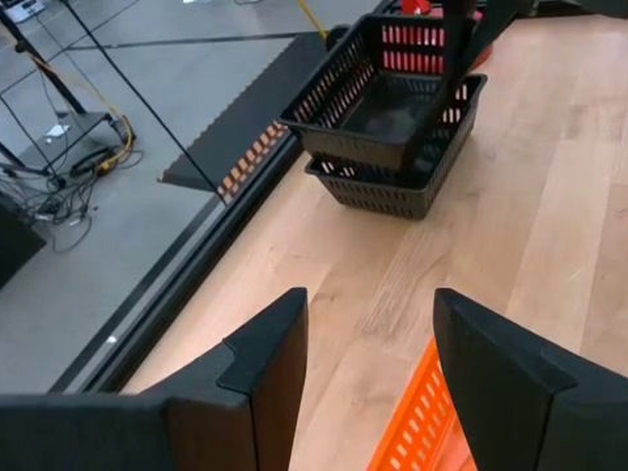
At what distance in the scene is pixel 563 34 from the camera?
1.555ft

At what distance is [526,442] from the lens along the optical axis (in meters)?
0.063

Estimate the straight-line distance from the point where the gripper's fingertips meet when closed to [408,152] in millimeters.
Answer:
239

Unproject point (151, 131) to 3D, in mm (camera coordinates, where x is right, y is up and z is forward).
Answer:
(-953, 610, 2530)

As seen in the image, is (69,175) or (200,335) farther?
(69,175)

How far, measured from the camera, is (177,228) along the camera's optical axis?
184.2cm

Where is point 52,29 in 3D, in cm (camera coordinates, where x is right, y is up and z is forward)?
(-227.3, 179.8, 378.4)

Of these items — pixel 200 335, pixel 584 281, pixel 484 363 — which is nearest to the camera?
pixel 484 363

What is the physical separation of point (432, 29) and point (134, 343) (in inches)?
15.44

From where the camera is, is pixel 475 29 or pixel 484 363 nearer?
pixel 484 363

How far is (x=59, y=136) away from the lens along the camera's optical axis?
256.5 cm

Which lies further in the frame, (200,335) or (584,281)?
(200,335)

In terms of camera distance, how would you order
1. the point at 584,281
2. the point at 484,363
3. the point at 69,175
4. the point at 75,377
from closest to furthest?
the point at 484,363 → the point at 584,281 → the point at 75,377 → the point at 69,175

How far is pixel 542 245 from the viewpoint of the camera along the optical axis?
12.21 inches

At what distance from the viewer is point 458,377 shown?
88 mm

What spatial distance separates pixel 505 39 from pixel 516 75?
0.081 metres

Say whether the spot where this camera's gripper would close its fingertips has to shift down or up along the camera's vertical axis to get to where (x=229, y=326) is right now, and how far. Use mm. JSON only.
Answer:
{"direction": "down", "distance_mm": 57}

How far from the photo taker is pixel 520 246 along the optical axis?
1.036 ft

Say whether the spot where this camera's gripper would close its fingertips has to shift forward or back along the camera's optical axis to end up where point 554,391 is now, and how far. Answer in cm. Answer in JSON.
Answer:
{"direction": "back", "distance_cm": 5.2}

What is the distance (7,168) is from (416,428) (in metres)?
2.909

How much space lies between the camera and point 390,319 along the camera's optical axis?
31.4 cm

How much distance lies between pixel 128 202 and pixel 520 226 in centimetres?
206.9

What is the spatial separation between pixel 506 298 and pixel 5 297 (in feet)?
7.284

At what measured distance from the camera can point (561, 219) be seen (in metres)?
0.319

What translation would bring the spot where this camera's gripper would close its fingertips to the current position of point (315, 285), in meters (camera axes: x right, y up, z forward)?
(-0.013, -0.022, 0.249)

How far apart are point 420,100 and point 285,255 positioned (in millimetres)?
212

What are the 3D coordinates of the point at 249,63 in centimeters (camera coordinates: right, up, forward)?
(-40.1, 107.2, 266.7)
